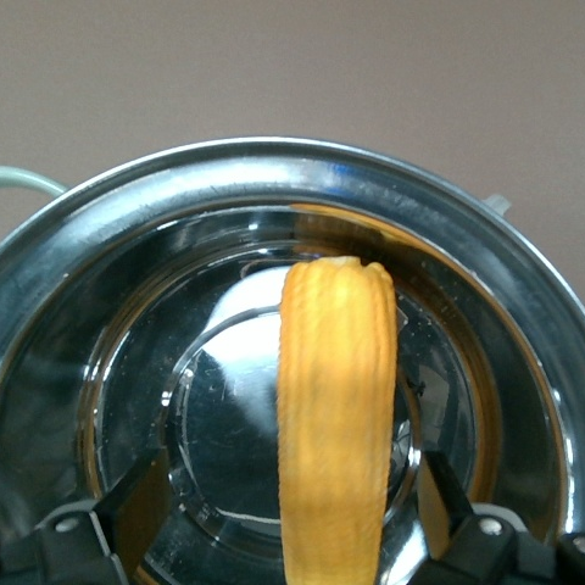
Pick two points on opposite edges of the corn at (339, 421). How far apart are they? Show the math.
Real span ≈ 4.3 cm
Endpoints: (279, 419), (392, 423)
Span in pixels = √((392 − 279)² + (423 − 419)²) = 113 px
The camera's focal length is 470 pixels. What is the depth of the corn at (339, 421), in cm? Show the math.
Distance from the camera = focal length × real span ÷ span in pixels = 470 × 4.3 ÷ 113 = 17.9 cm
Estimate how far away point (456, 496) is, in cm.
12.1
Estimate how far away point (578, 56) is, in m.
0.290
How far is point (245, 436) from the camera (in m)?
0.245
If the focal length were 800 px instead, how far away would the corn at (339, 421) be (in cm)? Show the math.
Distance from the camera = focal length × real span ÷ span in pixels = 800 × 4.3 ÷ 113 = 30.4 cm
